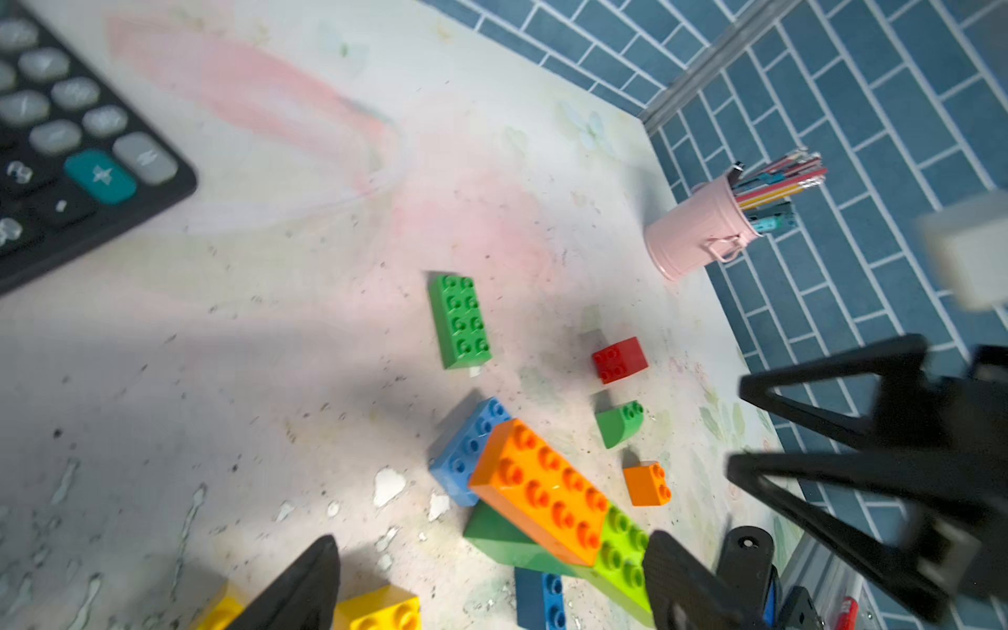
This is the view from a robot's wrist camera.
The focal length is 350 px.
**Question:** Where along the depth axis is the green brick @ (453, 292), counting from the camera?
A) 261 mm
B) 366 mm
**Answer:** A

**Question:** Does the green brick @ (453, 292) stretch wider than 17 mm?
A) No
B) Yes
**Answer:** B

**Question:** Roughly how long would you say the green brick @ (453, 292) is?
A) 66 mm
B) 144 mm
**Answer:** A

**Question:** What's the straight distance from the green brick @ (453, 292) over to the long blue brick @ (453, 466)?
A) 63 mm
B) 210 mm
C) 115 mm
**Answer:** C

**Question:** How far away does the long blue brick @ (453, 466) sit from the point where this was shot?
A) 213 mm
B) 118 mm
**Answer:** A

